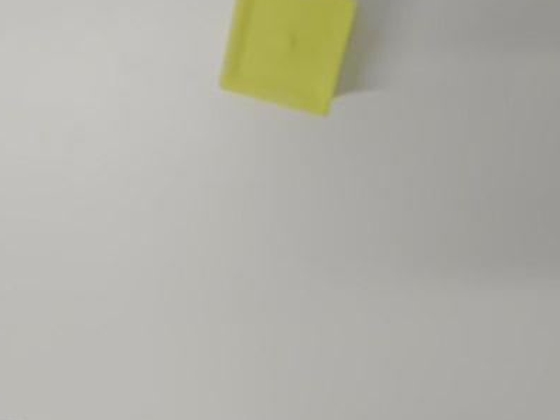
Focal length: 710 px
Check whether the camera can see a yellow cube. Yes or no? Yes
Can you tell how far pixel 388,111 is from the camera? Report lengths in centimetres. 39.6 centimeters
